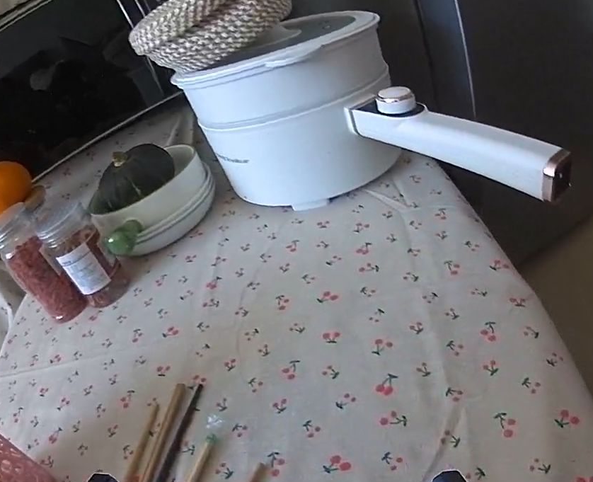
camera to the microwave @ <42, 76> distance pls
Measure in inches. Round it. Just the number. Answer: 21
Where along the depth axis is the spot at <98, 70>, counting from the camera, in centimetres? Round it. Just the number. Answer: 58
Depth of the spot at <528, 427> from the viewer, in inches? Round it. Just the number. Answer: 9
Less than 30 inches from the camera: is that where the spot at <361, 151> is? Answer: yep
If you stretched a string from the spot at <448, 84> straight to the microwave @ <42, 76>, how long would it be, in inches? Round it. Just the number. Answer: 22
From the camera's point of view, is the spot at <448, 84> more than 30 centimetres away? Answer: yep
